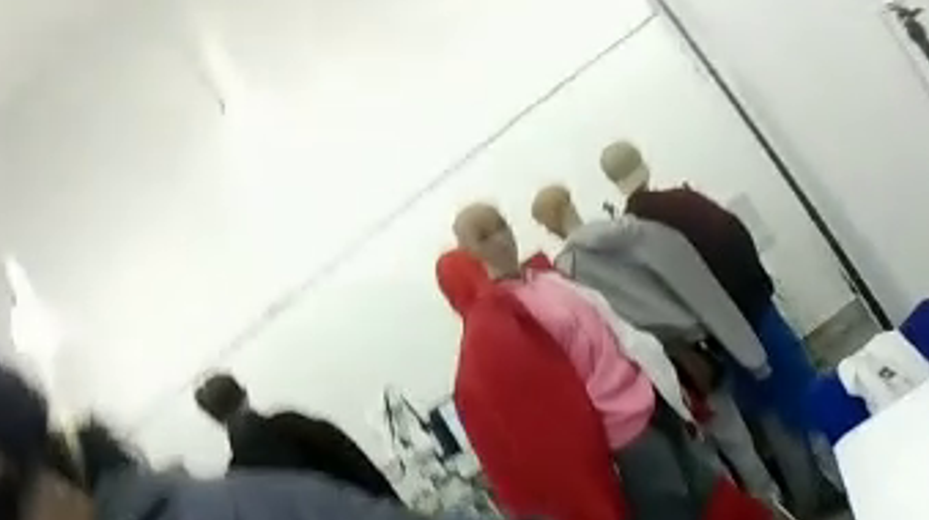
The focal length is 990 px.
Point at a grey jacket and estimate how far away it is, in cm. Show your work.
Location: (648, 269)
Opposite edges: (584, 226), (765, 359)
Span in pixels = √((765 − 584)² + (359 − 226)²) = 225 px
Actual span ≈ 75.6 cm
Distance from the camera = focal length × actual span / span in pixels = 990 × 75.6 / 225 = 332.6 cm
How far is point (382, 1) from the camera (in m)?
5.202
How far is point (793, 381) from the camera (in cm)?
320.5
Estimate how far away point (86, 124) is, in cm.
570.9
